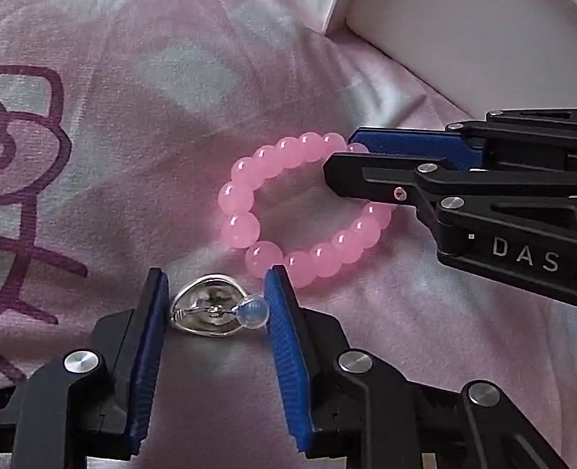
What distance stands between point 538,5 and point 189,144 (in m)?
0.170

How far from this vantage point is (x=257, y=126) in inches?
6.33

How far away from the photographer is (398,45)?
227mm

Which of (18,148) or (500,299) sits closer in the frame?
(18,148)

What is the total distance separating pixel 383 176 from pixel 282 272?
0.056 meters

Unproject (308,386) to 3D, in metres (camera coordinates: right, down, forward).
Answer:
(0.005, 0.029, 0.081)

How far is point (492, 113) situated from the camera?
175 mm

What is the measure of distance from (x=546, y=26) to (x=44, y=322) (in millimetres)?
229

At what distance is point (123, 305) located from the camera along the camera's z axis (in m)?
0.108

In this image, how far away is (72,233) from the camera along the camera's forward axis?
0.364ft

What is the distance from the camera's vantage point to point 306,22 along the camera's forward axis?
0.219 m

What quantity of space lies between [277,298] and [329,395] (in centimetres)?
3.4

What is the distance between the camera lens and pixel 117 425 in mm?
68

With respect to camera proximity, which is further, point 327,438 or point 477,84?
point 477,84

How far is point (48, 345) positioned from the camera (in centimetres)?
9.3

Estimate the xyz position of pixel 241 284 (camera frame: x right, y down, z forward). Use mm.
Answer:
(-13, 15, 126)

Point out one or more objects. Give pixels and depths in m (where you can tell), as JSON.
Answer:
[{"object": "pink bead bracelet", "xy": [263, 210]}, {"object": "pale blue bead", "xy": [253, 311], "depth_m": 0.120}]
